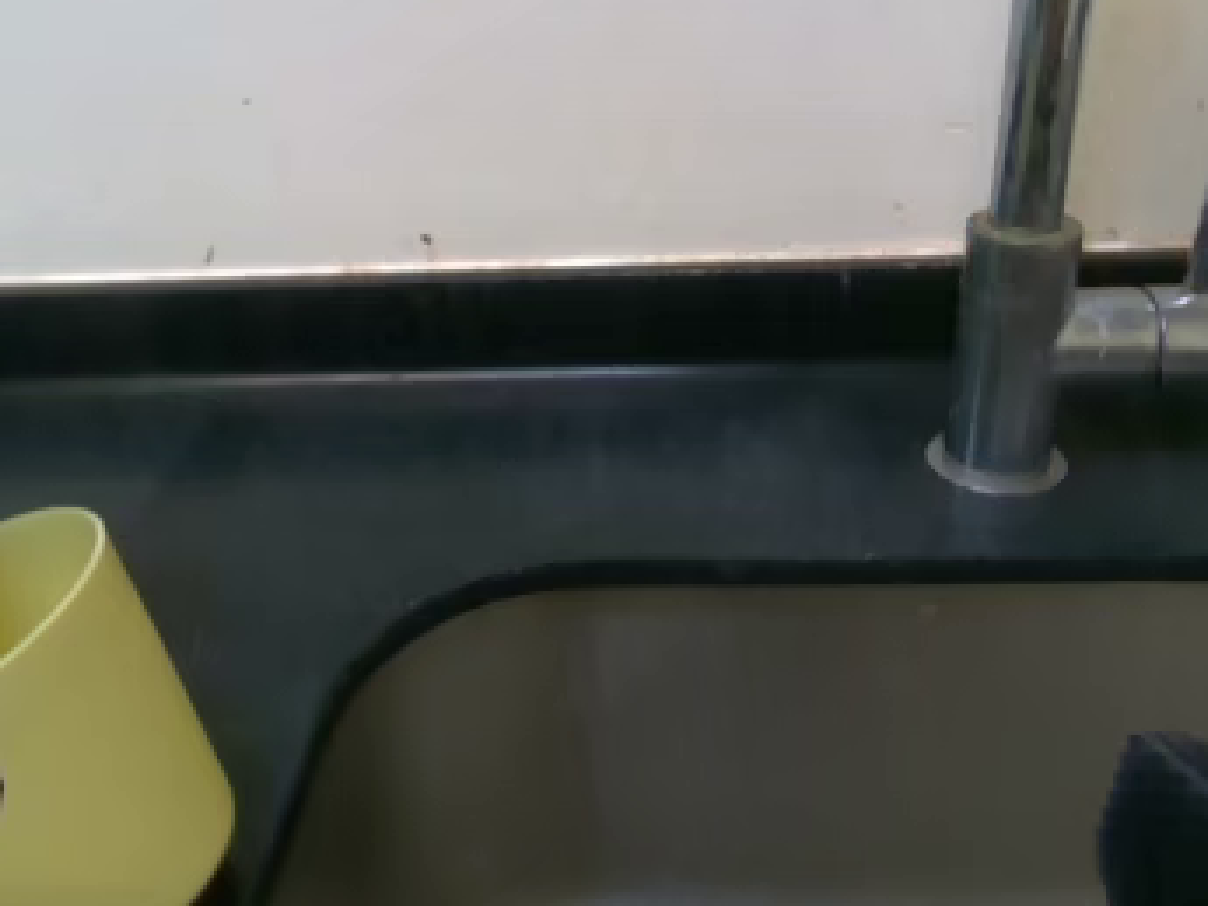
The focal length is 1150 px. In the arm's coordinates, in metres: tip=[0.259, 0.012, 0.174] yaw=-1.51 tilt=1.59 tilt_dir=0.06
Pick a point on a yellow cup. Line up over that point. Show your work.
Yellow cup: at (54, 732)
Spot straight below the gripper: below the picture
Offset right in the picture ~ -0.108 m
Offset up in the picture ~ 0.095 m
Picture right, in the arm's axes = (cos(yaw), sin(yaw)) = (cos(-1.51), sin(-1.51)) = (0.061, -0.998)
Picture up, in the arm's axes = (-sin(yaw), cos(yaw)) = (0.998, 0.061)
Move = offset right * picture right + offset up * picture up = -0.108 * (0.061, -0.998) + 0.095 * (0.998, 0.061) = (0.088, 0.114) m
New position = tip + move = (0.259, 0.012) + (0.088, 0.114) = (0.347, 0.126) m
Length of the move = sqrt(0.088**2 + 0.114**2) = 0.144 m
Lined up before the move (within 0.02 m)? 0.144 >= 0.02, so no
